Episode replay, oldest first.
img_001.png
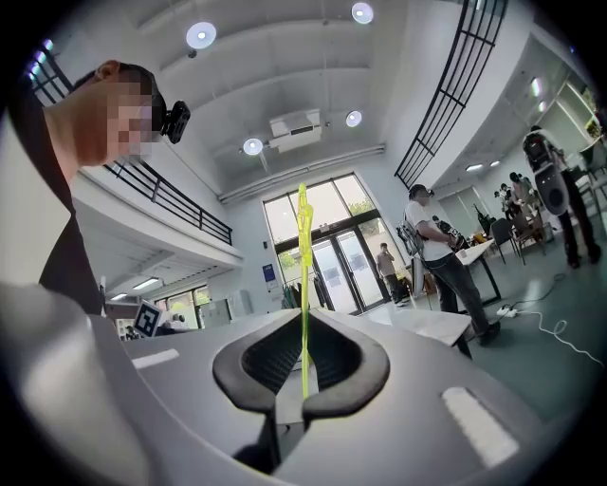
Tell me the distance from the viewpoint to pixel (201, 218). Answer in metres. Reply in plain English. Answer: That's 2.93 m.
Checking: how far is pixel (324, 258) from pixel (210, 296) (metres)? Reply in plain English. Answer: Around 3.62 m, point to point.
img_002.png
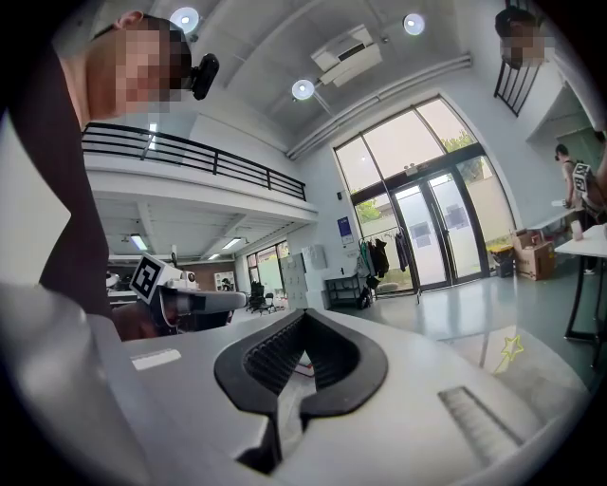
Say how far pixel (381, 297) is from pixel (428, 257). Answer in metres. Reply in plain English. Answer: It's about 1.38 m.
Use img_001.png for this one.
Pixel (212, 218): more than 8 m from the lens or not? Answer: No
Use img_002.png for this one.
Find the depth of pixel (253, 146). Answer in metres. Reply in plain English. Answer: It's 3.30 m away.
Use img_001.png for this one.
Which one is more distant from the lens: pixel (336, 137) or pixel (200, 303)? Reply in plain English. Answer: The more distant is pixel (336, 137).
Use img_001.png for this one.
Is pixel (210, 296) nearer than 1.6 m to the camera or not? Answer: No
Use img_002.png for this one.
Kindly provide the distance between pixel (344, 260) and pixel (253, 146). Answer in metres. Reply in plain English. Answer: It's about 3.80 m.
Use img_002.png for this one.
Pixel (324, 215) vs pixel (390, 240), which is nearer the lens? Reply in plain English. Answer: pixel (390, 240)
